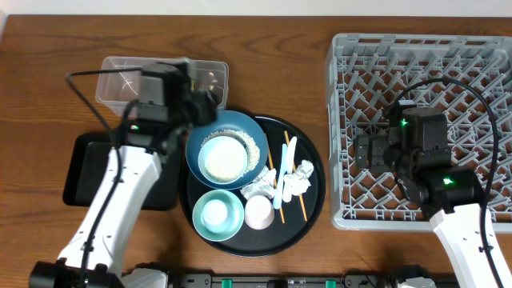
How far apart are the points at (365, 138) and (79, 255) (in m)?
0.50
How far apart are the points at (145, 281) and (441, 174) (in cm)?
49.5
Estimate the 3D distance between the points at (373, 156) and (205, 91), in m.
0.34
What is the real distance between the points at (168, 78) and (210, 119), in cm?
13.5
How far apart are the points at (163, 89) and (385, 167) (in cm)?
41.6
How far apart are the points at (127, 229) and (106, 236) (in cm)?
4.0
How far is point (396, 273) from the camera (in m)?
0.70
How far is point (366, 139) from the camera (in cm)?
67.7
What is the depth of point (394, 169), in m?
0.63
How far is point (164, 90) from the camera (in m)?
0.57
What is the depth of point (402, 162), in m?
0.60
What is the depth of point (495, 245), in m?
0.45
